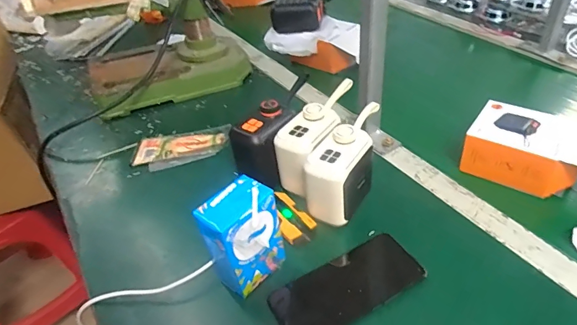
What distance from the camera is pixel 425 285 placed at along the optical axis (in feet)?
1.270

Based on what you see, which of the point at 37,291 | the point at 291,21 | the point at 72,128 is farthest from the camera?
the point at 37,291

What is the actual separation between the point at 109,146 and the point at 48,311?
0.831 m

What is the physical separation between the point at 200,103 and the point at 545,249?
0.603m

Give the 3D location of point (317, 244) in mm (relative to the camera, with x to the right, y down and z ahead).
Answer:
(35, 96, 456)

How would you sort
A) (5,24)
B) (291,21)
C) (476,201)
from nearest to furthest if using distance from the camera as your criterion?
(476,201), (291,21), (5,24)

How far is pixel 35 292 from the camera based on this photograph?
162.6 cm

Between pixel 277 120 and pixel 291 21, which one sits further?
pixel 291 21

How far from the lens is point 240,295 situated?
16.21 inches

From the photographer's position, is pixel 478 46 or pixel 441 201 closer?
pixel 441 201

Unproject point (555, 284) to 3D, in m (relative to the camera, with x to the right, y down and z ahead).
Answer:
(0.275, 0.125, 0.372)

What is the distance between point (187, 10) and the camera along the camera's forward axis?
2.476 ft

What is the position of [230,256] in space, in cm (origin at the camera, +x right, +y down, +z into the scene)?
(-5.2, 8.7, 37.1)

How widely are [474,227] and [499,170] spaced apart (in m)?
0.097

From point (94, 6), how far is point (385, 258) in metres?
0.644

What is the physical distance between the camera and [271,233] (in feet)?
1.327

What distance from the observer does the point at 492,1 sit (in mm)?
915

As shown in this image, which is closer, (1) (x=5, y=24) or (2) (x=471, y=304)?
(2) (x=471, y=304)

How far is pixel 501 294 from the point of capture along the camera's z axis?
1.201ft

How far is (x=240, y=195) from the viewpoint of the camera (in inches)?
15.05

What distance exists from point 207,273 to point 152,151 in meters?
0.275

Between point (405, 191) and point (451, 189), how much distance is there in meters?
0.061

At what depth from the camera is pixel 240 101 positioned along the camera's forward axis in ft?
2.578
